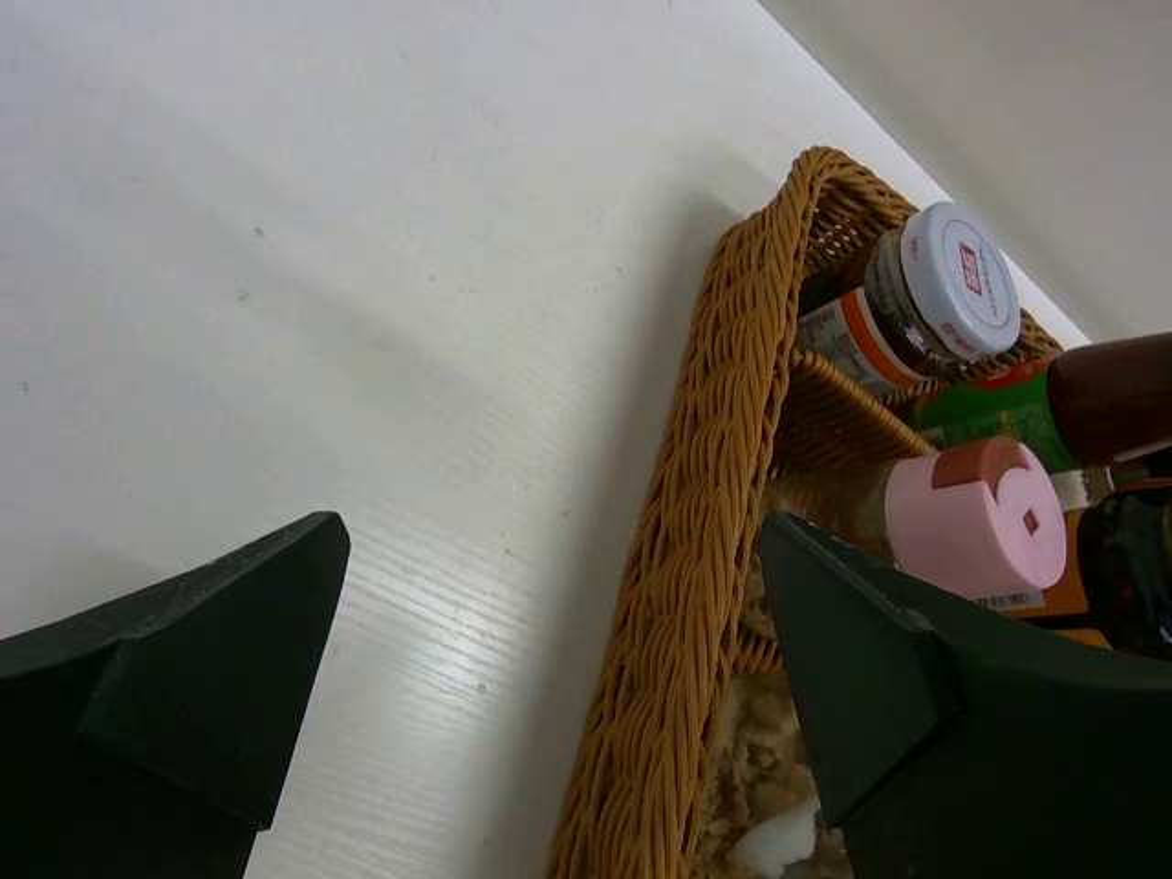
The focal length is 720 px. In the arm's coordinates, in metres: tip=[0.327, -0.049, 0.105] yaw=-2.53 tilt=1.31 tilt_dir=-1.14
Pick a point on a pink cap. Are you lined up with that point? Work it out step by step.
Pink cap: pixel (975, 511)
Going straight down, the gripper lands at: (395, 594)
Gap right in the picture: about 0.126 m
Gap up in the picture: about 0.018 m
Picture right, in the arm's axes = (cos(yaw), sin(yaw)) = (cos(-2.53), sin(-2.53)) = (-0.819, -0.574)
Picture up, in the arm's axes = (-sin(yaw), cos(yaw)) = (0.574, -0.819)
Move = gap right * picture right + gap up * picture up = 0.126 * (-0.819, -0.574) + 0.018 * (0.574, -0.819) = (-0.093, -0.087) m
New position = tip + move = (0.327, -0.049) + (-0.093, -0.087) = (0.234, -0.136) m
Distance to move = sqrt((-0.093)^2 + (-0.087)^2) = 0.127 m
Lined up (within 0.02 m)? 0.127 >= 0.02, so no
